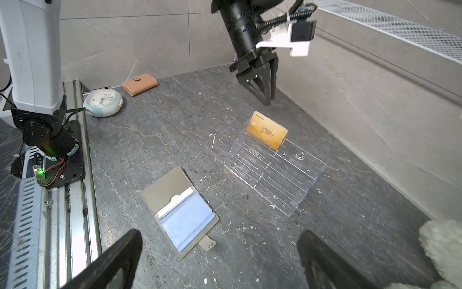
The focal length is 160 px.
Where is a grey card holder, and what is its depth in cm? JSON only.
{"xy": [185, 217], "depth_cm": 34.9}
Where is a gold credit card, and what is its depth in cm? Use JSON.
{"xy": [267, 129], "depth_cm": 40.7}
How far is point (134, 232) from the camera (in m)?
0.09
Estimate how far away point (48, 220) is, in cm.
32.3
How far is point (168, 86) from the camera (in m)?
0.63
